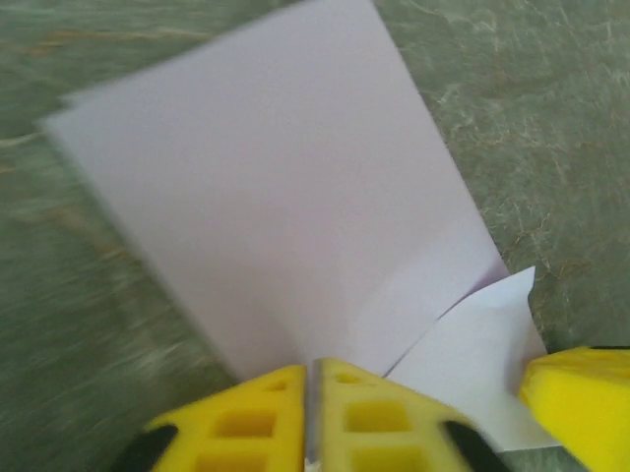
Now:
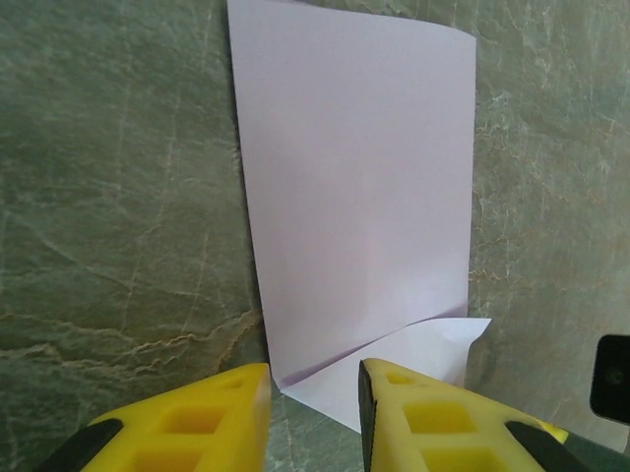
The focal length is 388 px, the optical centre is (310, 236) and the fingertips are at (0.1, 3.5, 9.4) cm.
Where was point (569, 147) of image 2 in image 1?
[563, 87]
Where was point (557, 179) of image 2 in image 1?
[564, 130]
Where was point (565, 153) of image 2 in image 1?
[561, 97]
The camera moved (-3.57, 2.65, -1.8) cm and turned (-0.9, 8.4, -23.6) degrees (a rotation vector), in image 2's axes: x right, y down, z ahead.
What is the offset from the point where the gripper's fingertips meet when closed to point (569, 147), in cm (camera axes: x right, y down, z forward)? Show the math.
Same point in image 1: (563, 87)
Lens distortion: small
With the camera's turn undone = (563, 87) rotated by (0.9, -8.4, 23.6) degrees = (526, 187)
Disparity in x = 526 - 569 = -43 px
Pixels from centre = 526 - 310 = 216 px
Depth = (focal length · move right - pixels from centre · move ahead) / disparity = (388 · (-3.57) - 216 · (-1.8)) / (-43) = (-1385.16 - (-388.8)) / (-43) = -996.36 / (-43) = 23.2 cm
Right of the camera ≈ 15.6 cm
Down from the camera ≈ -5.5 cm
From the fingertips = (right, down, depth) - fingertips = (15.6, -5.5, 23.2) - (0.1, 3.5, 9.4) = (15.5, -9.0, 13.8) cm
Would closing now pinch that exact spot? no
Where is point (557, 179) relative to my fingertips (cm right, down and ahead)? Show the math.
Same point in image 1: (564, 130)
Lens distortion: small
With the camera's turn undone = (564, 130) rotated by (0.9, -8.4, 23.6) degrees = (511, 224)
Disparity in x = 511 - 557 = -46 px
Pixels from centre = 511 - 310 = 201 px
Depth = (focal length · move right - pixels from centre · move ahead) / disparity = (388 · (-3.57) - 201 · (-1.8)) / (-46) = (-1385.16 - (-361.8)) / (-46) = -1023.36 / (-46) = 22.2 cm
Right of the camera ≈ 14.3 cm
Down from the camera ≈ -3.4 cm
From the fingertips = (right, down, depth) - fingertips = (14.3, -3.4, 22.2) - (0.1, 3.5, 9.4) = (14.2, -6.9, 12.8) cm
Would closing now pinch that exact spot? no
